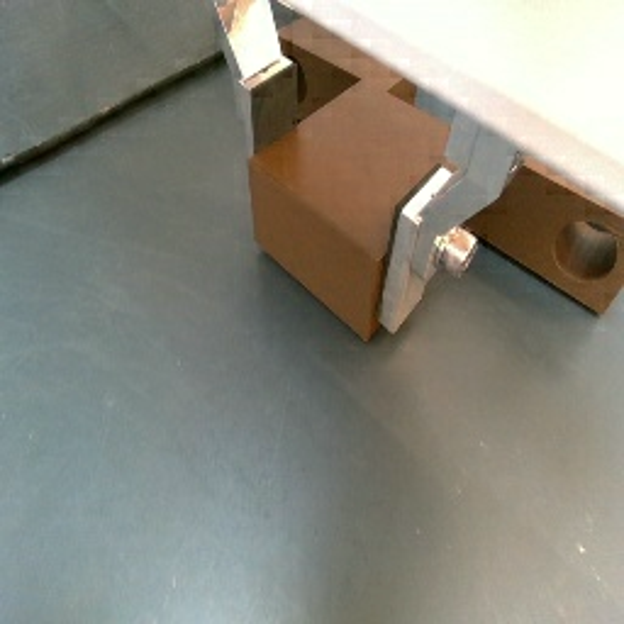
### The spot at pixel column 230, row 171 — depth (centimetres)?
Approximately 19.6cm.

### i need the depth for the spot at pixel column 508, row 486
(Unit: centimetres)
Approximately 11.3cm.

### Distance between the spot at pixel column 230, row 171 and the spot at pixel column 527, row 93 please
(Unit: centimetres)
Approximately 15.7cm.

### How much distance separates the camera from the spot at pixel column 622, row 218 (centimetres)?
Approximately 14.1cm.

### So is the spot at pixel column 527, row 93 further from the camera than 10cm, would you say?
No.

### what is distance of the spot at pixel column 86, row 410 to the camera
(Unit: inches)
Approximately 4.9in.

